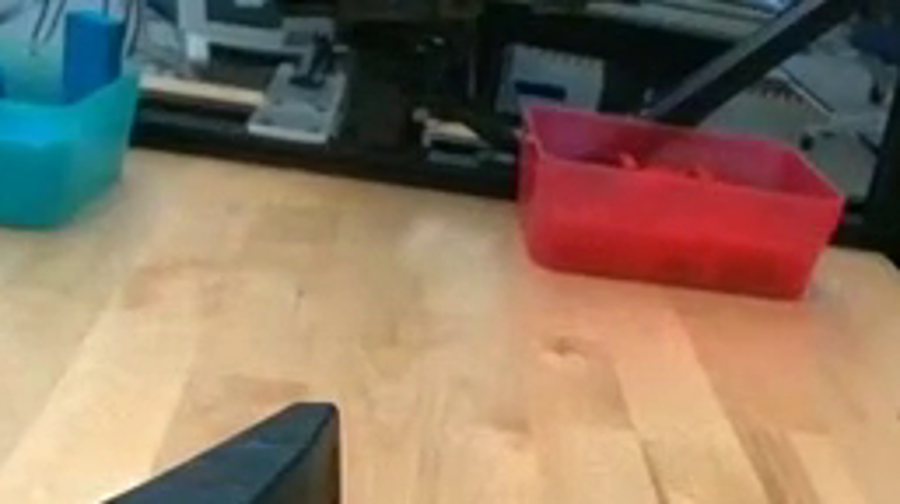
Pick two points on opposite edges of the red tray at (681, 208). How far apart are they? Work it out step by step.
Real size: about 18.5 cm
Opposite edges: (525, 185), (834, 225)
Size in the image = sqrt((834 - 525)^2 + (225 - 185)^2) = 312 px
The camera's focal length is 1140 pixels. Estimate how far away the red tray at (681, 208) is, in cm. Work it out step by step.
Distance from the camera = focal length * real size / size in the image = 1140 * 18.5 / 312 = 67.6 cm
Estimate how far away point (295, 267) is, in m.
0.600
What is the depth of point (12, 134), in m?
0.557
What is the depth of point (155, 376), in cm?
46.8
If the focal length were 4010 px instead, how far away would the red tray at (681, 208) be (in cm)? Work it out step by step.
Distance from the camera = focal length * real size / size in the image = 4010 * 18.5 / 312 = 237.8 cm
